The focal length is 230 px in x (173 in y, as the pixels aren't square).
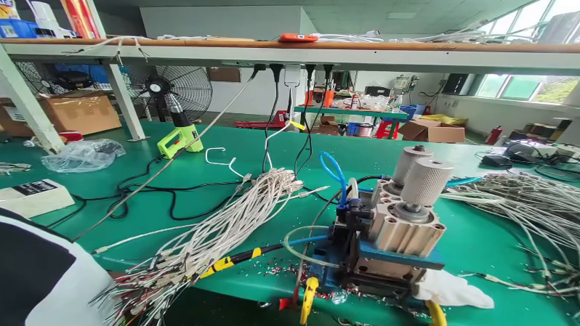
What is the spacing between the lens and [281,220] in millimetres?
499

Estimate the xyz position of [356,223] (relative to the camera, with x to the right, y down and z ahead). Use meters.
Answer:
(0.074, 0.089, 0.240)

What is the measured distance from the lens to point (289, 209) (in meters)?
0.54

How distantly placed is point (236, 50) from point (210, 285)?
0.63 m

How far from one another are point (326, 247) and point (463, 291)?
200mm

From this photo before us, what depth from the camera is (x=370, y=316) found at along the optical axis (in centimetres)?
28.0

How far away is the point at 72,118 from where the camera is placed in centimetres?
119.3

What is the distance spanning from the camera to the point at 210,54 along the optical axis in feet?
1.79

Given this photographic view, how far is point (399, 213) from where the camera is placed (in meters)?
0.21

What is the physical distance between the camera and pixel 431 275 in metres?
0.25

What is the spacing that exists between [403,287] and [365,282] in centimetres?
4.6

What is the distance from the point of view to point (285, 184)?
0.62 meters

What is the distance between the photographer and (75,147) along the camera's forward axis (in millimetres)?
849

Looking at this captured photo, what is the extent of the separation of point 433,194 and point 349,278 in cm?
19.5

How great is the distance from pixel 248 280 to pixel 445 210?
518 millimetres

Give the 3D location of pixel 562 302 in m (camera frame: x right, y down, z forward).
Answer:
(0.403, 0.274, 0.293)

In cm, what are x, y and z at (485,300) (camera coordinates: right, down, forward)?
(25.4, 23.8, 26.3)

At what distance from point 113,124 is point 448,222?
1.81 m
